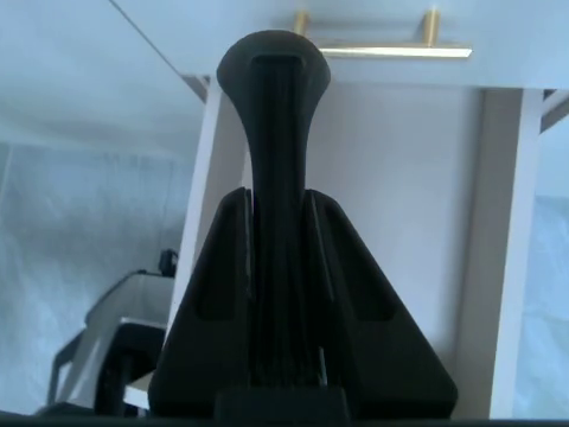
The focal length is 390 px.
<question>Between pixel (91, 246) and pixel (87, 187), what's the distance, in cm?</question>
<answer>About 16.4cm.</answer>
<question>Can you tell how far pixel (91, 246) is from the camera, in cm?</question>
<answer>102.9cm or so.</answer>
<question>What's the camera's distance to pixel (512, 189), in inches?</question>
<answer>I'd estimate 16.7in.</answer>
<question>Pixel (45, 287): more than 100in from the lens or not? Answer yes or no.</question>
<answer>no</answer>
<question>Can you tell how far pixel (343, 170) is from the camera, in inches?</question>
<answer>Its depth is about 23.5in.</answer>
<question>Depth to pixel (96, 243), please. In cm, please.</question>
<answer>It's roughly 102.6cm from the lens.</answer>
